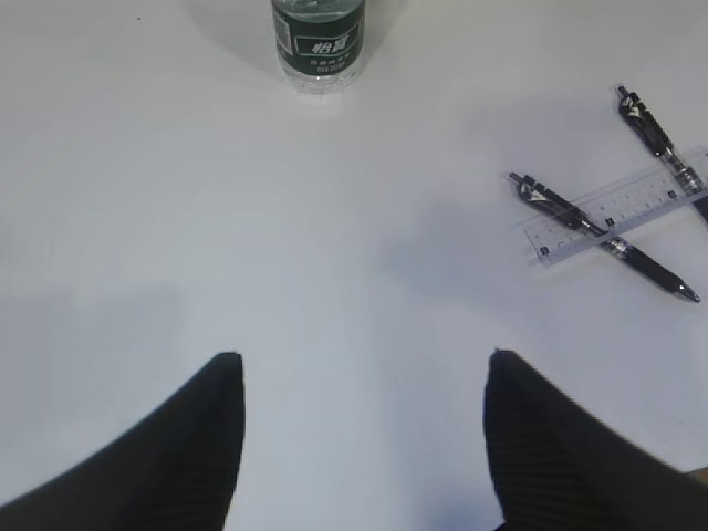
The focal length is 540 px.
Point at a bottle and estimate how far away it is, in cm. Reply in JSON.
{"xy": [318, 32], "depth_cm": 32.6}
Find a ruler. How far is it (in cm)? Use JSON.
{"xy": [633, 201], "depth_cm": 38.3}
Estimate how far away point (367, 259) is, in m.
0.364
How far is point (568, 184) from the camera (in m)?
0.387
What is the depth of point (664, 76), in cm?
41.3
